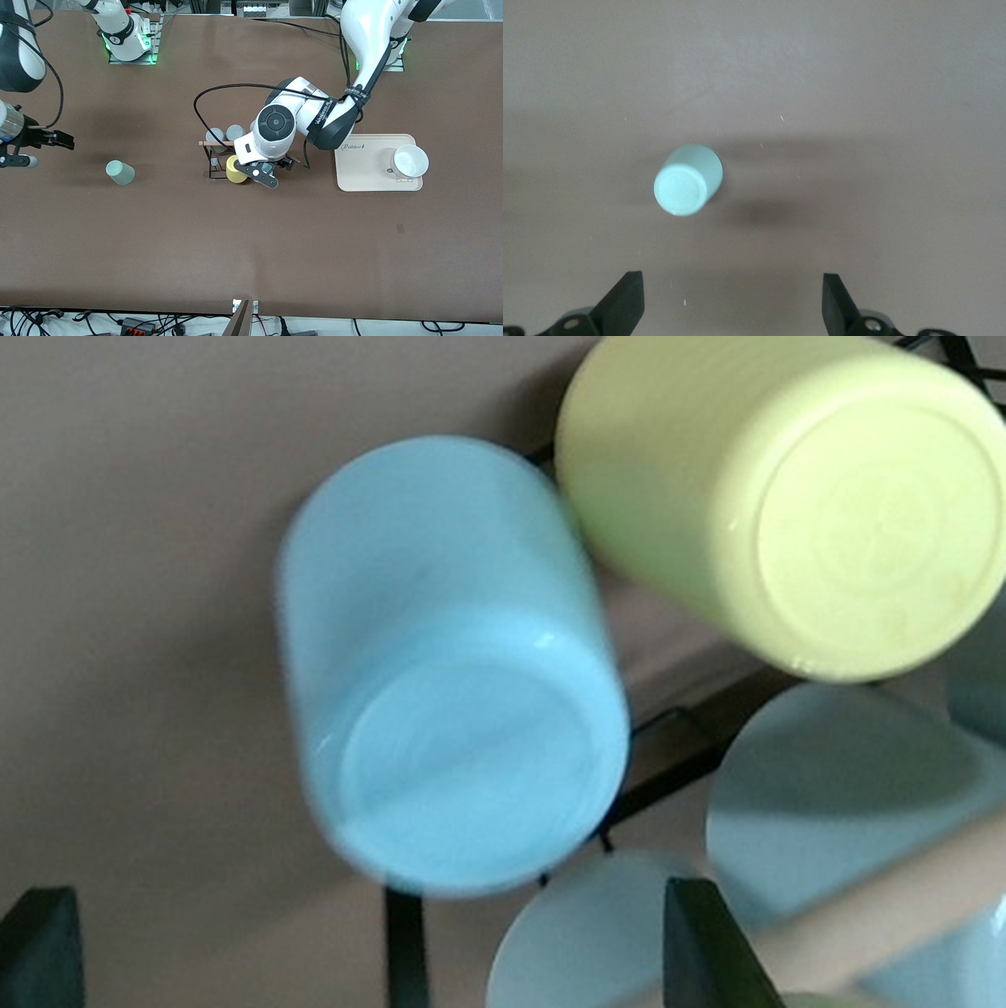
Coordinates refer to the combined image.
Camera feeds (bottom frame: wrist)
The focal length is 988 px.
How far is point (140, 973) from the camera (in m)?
0.36
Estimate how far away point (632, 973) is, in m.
0.24
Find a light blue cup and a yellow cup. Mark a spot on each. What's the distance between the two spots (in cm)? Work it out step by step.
Light blue cup: pixel (448, 667), depth ~ 16.8 cm
Yellow cup: pixel (785, 482), depth ~ 16.2 cm
Offset in the image plane ~ 6.4 cm
Depth offset = 16.8 - 16.2 = 0.6 cm
Total distance = sqrt(offset in the image plane**2 + depth offset**2) = sqrt(6.4**2 + 0.6**2) = 6.4 cm
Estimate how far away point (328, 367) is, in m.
0.31
